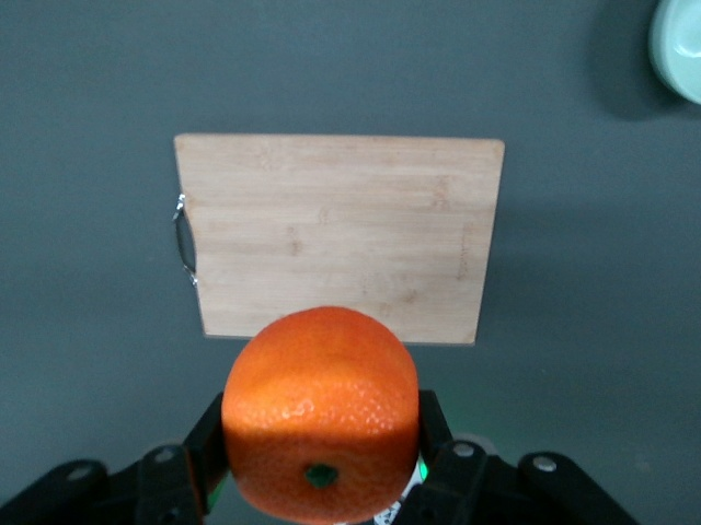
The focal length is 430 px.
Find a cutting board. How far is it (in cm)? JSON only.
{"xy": [374, 224], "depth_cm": 45.5}
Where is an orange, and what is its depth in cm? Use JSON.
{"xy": [320, 405], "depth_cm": 11.5}
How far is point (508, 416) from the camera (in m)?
0.569
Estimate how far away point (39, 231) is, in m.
0.485
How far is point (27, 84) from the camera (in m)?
0.422
